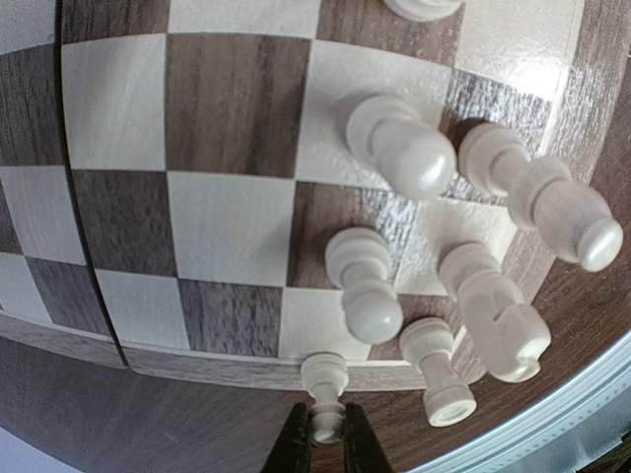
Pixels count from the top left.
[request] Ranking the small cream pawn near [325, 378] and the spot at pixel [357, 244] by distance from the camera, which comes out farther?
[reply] small cream pawn near [325, 378]
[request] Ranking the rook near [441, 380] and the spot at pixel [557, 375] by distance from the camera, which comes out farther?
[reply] spot at pixel [557, 375]
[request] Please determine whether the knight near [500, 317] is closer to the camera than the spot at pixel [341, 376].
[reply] Yes.
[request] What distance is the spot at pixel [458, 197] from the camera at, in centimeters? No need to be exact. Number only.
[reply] 8
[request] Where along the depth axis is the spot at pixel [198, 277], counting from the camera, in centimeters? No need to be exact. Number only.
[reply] 8
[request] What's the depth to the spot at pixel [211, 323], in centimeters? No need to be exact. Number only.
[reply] 9
